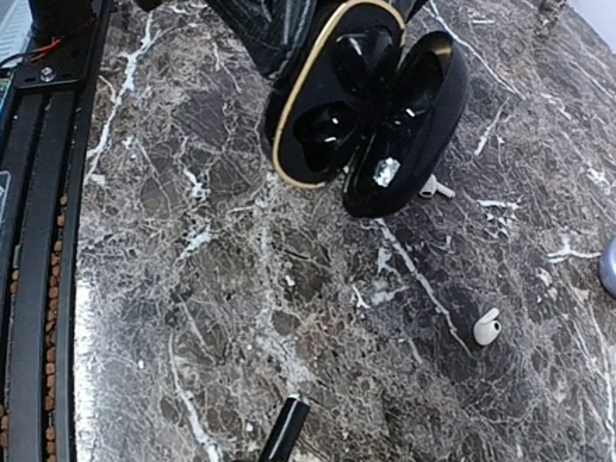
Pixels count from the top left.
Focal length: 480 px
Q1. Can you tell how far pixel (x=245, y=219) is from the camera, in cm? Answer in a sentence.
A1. In camera coordinates, pixel (x=245, y=219) has a depth of 32.3 cm.

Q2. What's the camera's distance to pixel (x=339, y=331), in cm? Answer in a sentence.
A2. Pixel (x=339, y=331) has a depth from the camera of 28.6 cm.

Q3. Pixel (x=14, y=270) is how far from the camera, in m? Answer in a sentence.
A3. Pixel (x=14, y=270) lies at roughly 0.278 m from the camera.

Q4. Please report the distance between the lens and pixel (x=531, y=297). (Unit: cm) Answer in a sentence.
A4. In camera coordinates, pixel (x=531, y=297) has a depth of 32.1 cm.

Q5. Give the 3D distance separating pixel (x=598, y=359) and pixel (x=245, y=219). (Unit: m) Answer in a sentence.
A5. Pixel (x=598, y=359) and pixel (x=245, y=219) sit about 0.276 m from each other.

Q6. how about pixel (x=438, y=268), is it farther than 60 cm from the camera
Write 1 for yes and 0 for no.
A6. 0

